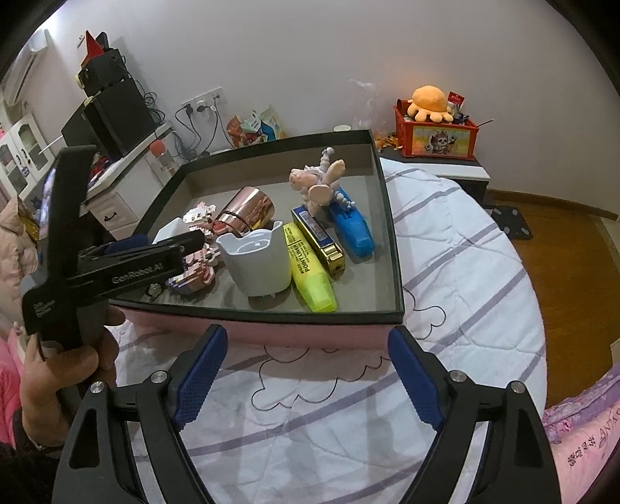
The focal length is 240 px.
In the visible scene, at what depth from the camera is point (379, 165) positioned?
0.202 metres

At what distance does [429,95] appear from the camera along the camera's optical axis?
2.116 ft

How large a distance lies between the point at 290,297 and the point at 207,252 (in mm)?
99

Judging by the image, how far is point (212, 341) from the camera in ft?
0.311

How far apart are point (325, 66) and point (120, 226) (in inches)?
47.25

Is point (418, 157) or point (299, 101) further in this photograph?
point (299, 101)

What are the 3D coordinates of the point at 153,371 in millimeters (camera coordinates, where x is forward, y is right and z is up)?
(185, -151, -104)

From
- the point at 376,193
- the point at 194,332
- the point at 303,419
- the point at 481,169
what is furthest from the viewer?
the point at 481,169

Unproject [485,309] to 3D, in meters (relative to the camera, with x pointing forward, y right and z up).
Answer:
(0.153, 0.148, -0.036)

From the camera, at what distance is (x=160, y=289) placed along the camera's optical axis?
0.240 metres

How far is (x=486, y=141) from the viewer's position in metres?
0.847

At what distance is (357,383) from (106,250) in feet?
0.801

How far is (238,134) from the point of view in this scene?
0.962 metres

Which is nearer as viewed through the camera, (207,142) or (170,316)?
(170,316)

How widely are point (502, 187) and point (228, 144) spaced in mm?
1623

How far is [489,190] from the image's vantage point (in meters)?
1.072

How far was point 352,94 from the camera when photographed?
0.837 m

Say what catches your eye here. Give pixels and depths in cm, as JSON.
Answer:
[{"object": "white cup", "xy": [258, 260], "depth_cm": 17.6}, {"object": "doll", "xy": [318, 182], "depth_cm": 19.1}, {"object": "bed", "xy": [465, 271], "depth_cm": 17.7}, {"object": "blue highlighter", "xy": [355, 229], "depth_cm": 20.9}, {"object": "yellow highlighter", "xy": [310, 271], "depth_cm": 19.3}]
